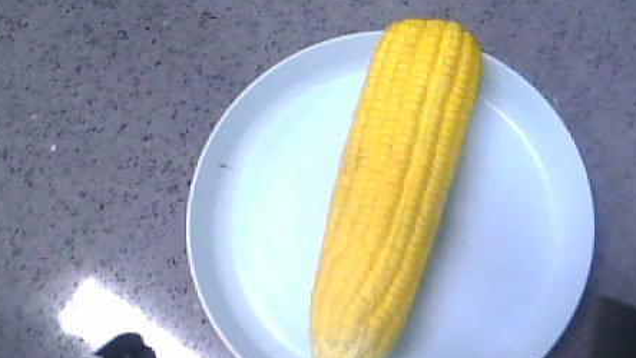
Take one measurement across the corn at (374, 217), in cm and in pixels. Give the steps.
Actual size ~ 4.7 cm
Edge pixels: (331, 204), (435, 236)
Apparent size = sqrt((435 - 331)**2 + (236 - 204)**2) = 109 px
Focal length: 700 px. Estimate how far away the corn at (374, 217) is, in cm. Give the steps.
Distance from the camera = focal length * actual size / apparent size = 700 * 4.7 / 109 = 30.2 cm
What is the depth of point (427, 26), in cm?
31.2
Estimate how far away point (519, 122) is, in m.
0.339
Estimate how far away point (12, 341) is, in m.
0.332
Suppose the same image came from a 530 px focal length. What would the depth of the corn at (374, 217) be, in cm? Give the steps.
Distance from the camera = focal length * actual size / apparent size = 530 * 4.7 / 109 = 22.9 cm
